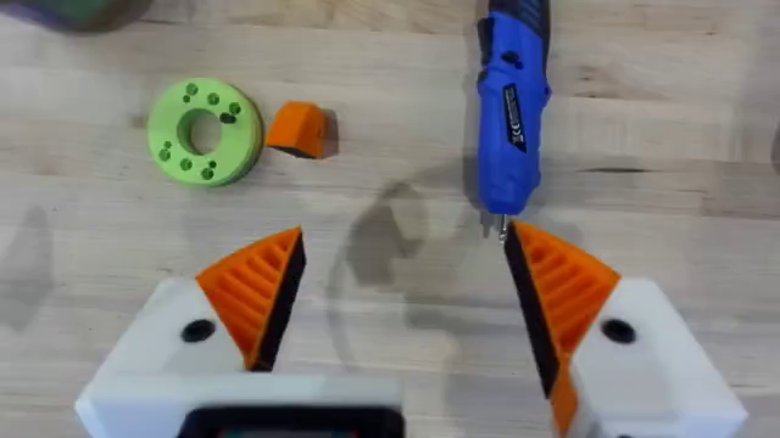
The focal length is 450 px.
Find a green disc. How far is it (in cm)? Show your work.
Location: (199, 96)
Endpoints: (148, 132), (261, 132)
Apparent size = 261 - 148 = 113 px
Actual size ~ 9.1 cm
Depth = focal length * actual size / apparent size = 450 * 9.1 / 113 = 36.2 cm
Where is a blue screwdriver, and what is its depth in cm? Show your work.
Location: (513, 31)
Endpoints: (481, 120), (540, 119)
Apparent size = sqrt((540 - 481)**2 + (120 - 119)**2) = 59 px
Actual size ~ 4.4 cm
Depth = focal length * actual size / apparent size = 450 * 4.4 / 59 = 33.6 cm
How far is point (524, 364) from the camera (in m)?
0.37
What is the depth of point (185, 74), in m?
0.38
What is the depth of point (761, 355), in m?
0.36
